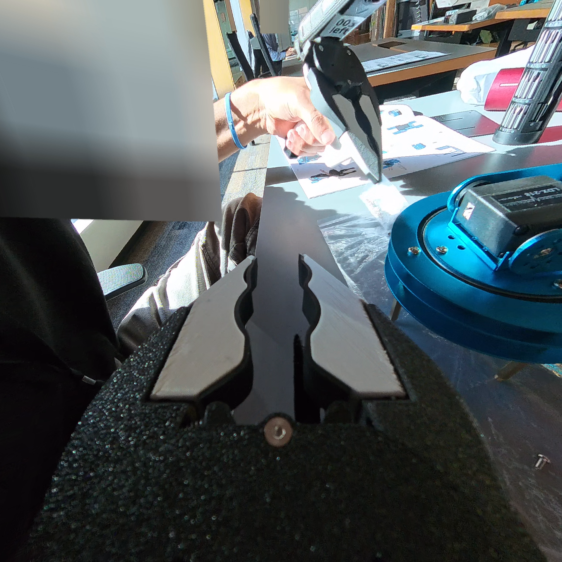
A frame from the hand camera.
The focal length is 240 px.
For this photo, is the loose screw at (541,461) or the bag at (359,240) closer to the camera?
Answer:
the loose screw
